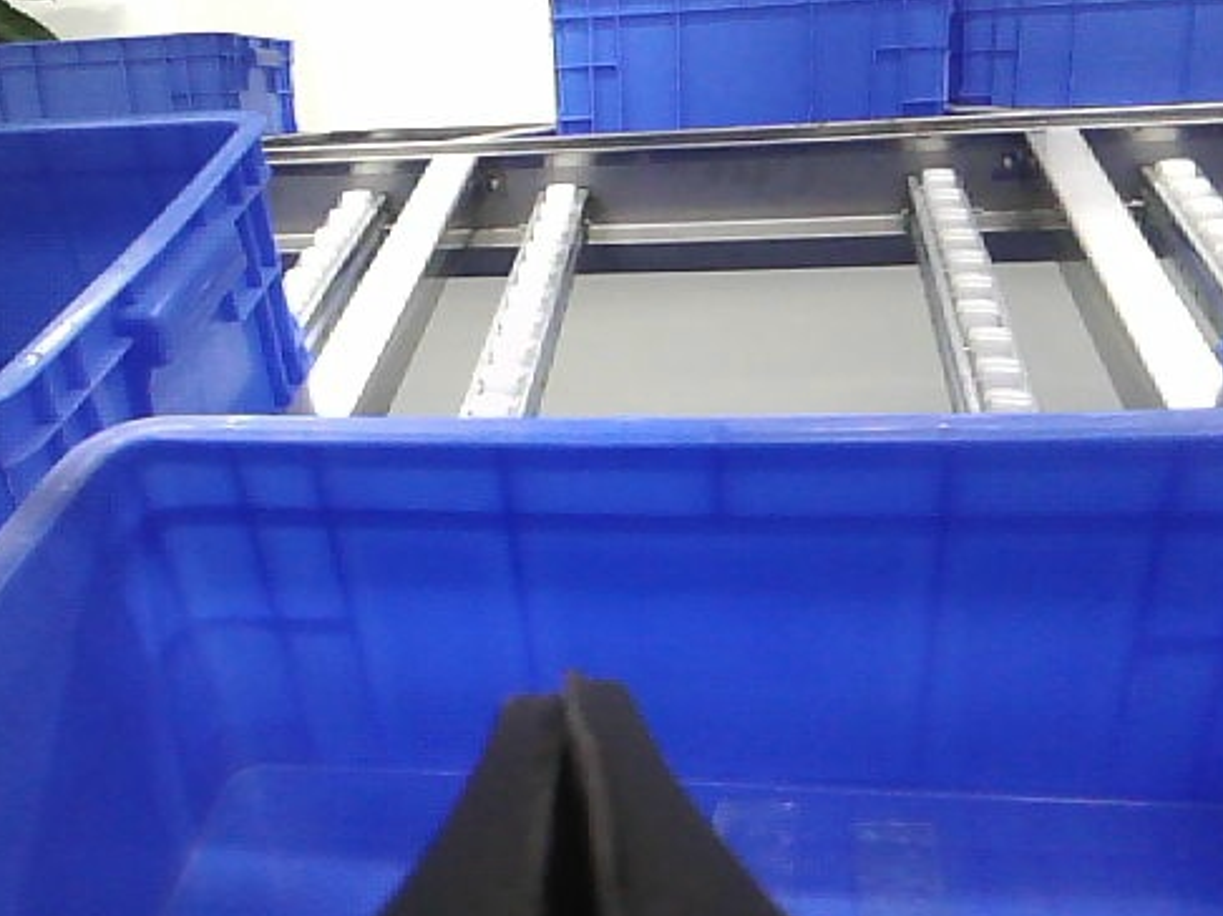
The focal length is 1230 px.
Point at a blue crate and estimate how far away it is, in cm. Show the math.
Position in the image: (841, 44)
Endpoints: (558, 63), (947, 38)
Apparent span = sqrt((947 - 558)^2 + (63 - 38)^2) = 390 px
Actual span: about 37.9 cm
Depth = focal length * actual span / apparent span = 1230 * 37.9 / 390 = 119.5 cm
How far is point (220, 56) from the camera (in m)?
1.684
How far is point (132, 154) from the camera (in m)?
0.685
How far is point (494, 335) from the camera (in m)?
0.779
